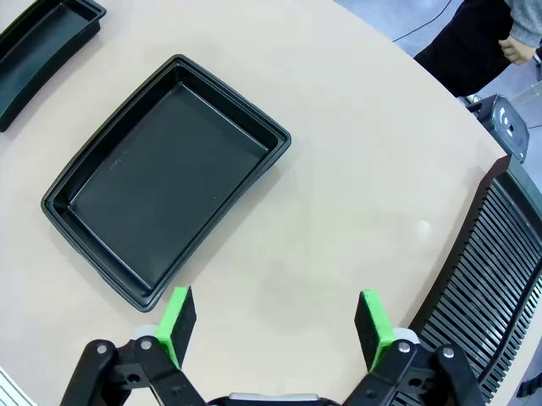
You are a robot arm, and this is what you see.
Question: If I drew a straight line from the surface at column 370, row 16 to the surface at column 49, row 326, how long would it be?
Answer: approximately 194.0 centimeters

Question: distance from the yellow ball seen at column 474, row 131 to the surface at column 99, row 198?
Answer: not in frame

Question: Camera distance of the surface at column 173, row 207?
Answer: approximately 25.6 centimeters

